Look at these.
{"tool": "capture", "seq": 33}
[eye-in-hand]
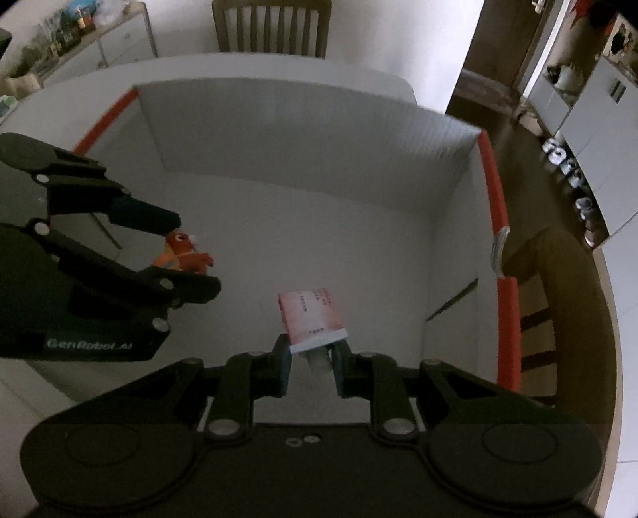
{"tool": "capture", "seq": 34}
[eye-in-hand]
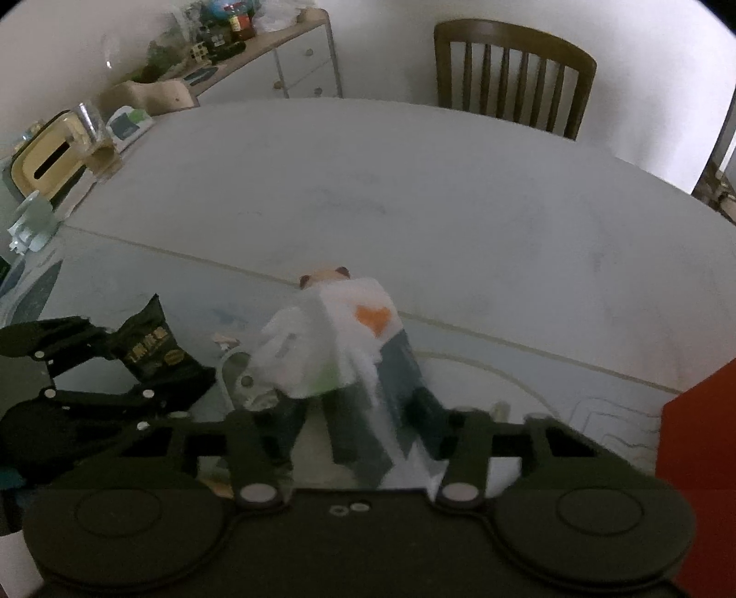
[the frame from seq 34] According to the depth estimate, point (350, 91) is 102.1 cm from the camera.
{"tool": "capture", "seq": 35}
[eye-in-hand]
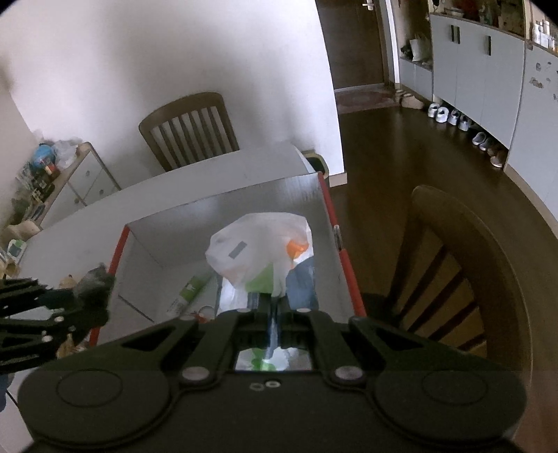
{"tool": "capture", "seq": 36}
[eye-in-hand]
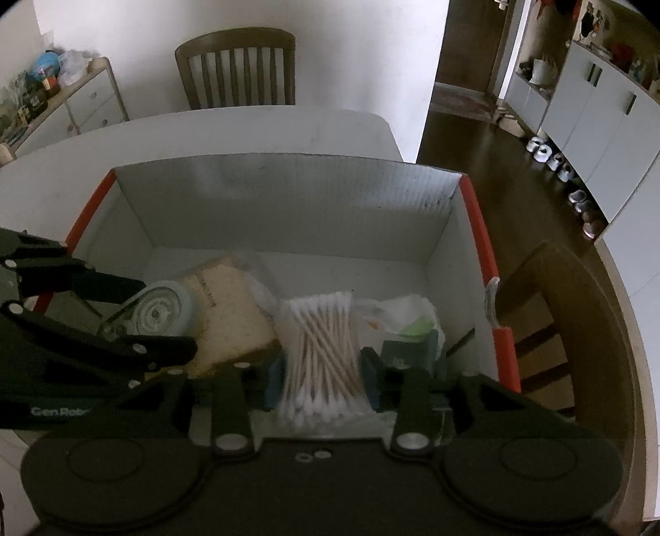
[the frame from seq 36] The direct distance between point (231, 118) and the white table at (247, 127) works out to 4.7 cm.
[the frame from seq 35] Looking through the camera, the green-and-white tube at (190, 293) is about 34.6 cm away.
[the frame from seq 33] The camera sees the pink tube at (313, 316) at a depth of 14.5 cm.
